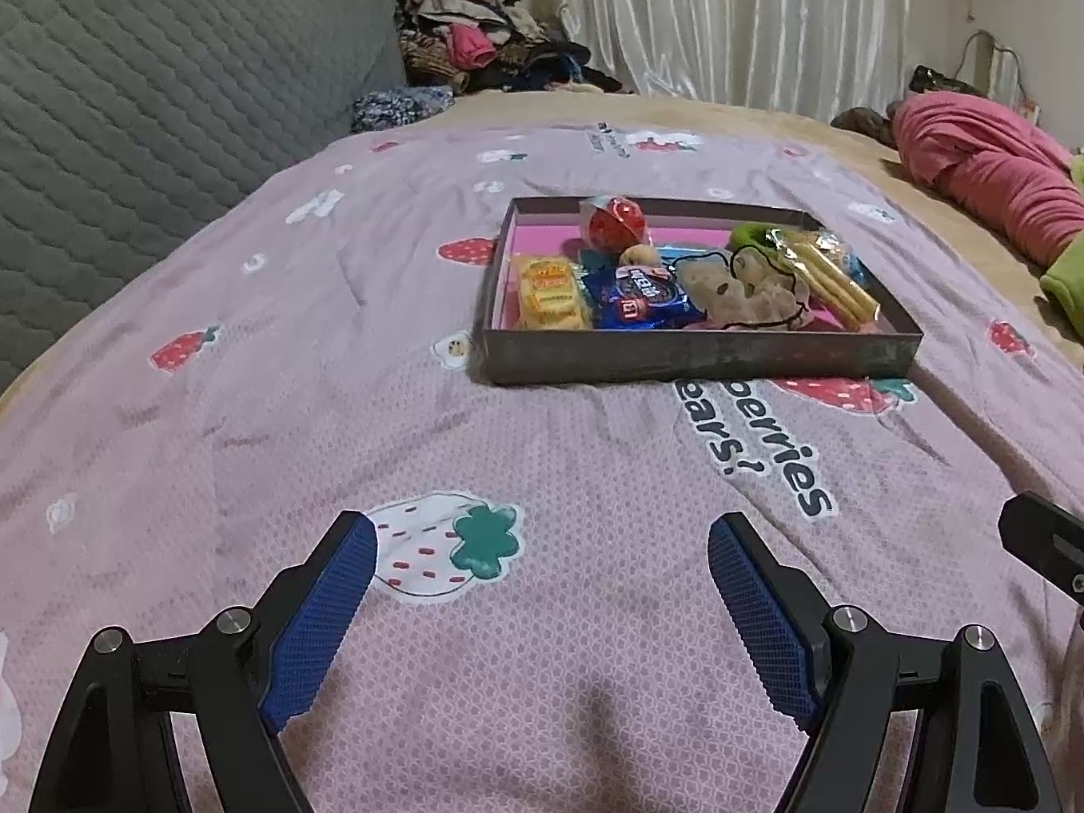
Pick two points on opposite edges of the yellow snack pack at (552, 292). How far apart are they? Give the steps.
Real size ≈ 4.0 cm
Edges: (518, 296), (580, 290)
Size in the image = √((580 − 518)² + (296 − 290)²) = 62 px
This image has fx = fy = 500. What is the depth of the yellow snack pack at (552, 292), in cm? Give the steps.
Depth = focal length × real size ÷ size in the image = 500 × 4.0 ÷ 62 = 32.3 cm
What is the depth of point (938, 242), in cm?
47.6
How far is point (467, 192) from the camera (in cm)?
53.3
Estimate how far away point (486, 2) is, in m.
1.56
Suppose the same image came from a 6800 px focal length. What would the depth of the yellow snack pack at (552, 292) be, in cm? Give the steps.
Depth = focal length × real size ÷ size in the image = 6800 × 4.0 ÷ 62 = 438.7 cm
